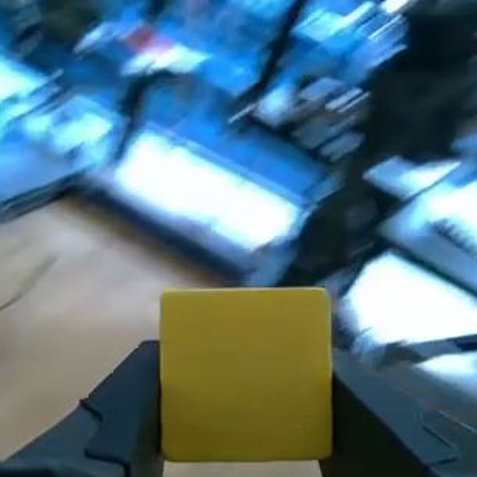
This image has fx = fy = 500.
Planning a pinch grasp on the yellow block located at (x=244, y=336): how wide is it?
Best guess: 3.0 cm.
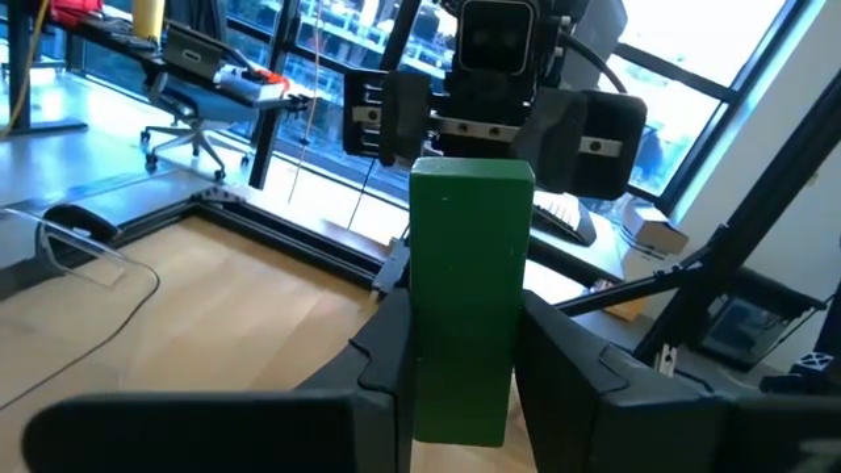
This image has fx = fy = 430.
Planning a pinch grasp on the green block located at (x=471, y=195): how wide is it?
Best guess: 2.5 cm.
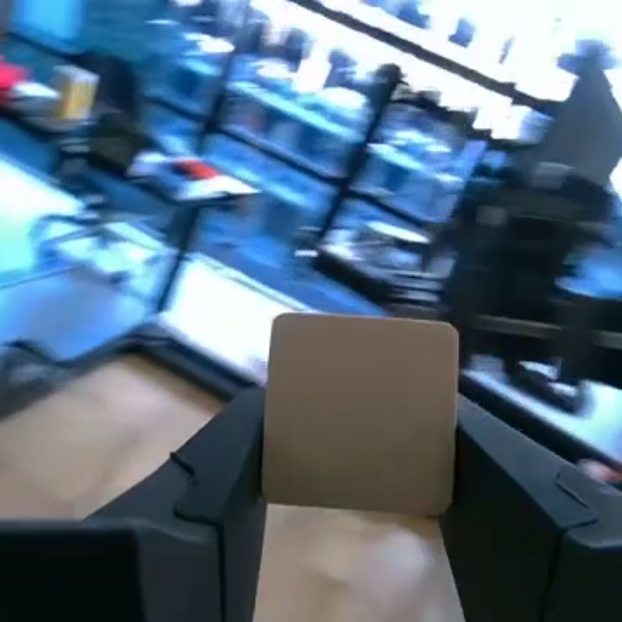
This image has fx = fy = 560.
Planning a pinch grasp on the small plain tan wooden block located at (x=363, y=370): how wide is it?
Best guess: 2.9 cm.
